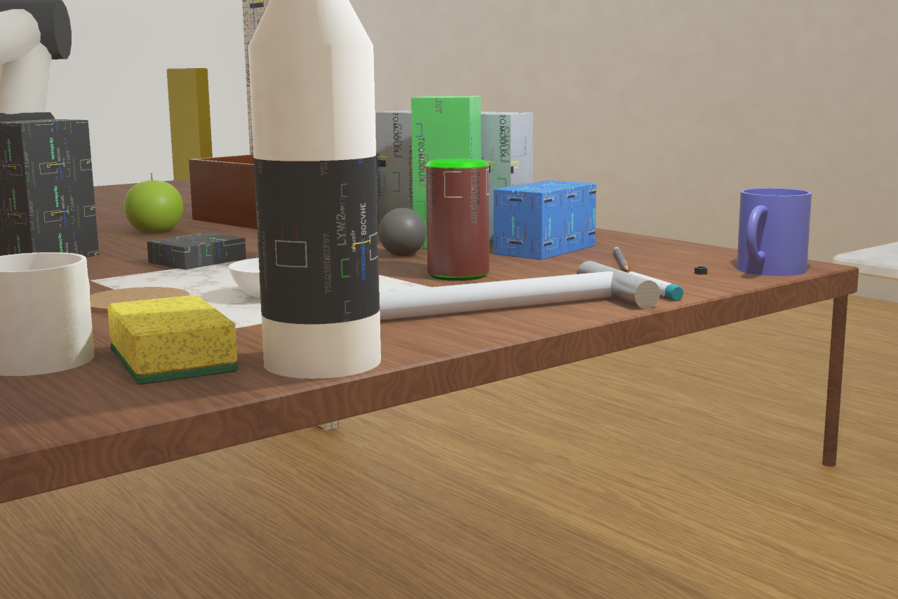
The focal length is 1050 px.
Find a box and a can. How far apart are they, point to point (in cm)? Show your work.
Box: at (196, 250), depth ≈ 118.1 cm
Can: at (457, 219), depth ≈ 108.3 cm
Difference across the image ≈ 29.3 cm
Depth difference = 118.1 − 108.3 = 9.8 cm
Distance = √(difference across the image² + depth difference²) = √(29.3² + 9.8²) = 30.9 cm
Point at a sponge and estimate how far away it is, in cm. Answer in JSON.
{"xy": [172, 339], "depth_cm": 74.8}
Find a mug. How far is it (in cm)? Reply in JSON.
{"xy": [44, 313], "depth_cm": 76.6}
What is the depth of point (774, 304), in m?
1.07
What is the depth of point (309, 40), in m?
0.71
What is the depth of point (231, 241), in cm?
121.7
